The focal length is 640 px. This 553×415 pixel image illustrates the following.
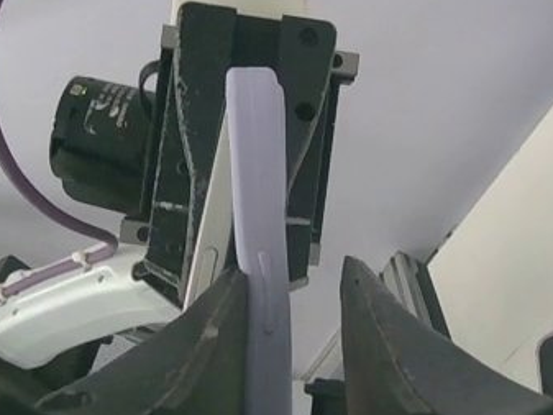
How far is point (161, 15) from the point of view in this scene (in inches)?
27.56

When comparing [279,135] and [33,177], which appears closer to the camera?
[279,135]

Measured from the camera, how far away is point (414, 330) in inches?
3.90

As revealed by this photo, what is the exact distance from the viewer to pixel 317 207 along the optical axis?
0.808 feet

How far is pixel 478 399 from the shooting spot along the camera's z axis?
0.070 metres

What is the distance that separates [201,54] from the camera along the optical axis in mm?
221

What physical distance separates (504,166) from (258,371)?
27.82 inches

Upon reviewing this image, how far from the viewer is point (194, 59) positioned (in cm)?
22.1

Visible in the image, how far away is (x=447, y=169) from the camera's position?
807 millimetres

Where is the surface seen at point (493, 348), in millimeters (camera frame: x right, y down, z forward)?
(212, 138, 620)

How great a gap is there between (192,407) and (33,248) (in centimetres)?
86.2

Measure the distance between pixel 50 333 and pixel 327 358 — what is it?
1.947 feet

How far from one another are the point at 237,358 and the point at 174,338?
0.021m

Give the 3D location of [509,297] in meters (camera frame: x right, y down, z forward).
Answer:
(0.231, 0.089, 0.626)

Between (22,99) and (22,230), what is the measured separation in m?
0.192

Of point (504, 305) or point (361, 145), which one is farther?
point (361, 145)

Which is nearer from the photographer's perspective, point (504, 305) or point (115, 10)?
point (504, 305)

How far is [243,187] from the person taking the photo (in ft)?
0.450

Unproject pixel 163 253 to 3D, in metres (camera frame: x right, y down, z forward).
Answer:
(-0.039, 0.016, 0.226)

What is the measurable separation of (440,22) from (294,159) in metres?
0.564

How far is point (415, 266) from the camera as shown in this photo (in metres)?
0.867

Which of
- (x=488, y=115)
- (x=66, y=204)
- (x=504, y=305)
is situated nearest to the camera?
(x=504, y=305)

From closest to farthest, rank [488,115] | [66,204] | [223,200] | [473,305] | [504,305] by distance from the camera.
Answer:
[223,200] < [504,305] < [473,305] < [488,115] < [66,204]
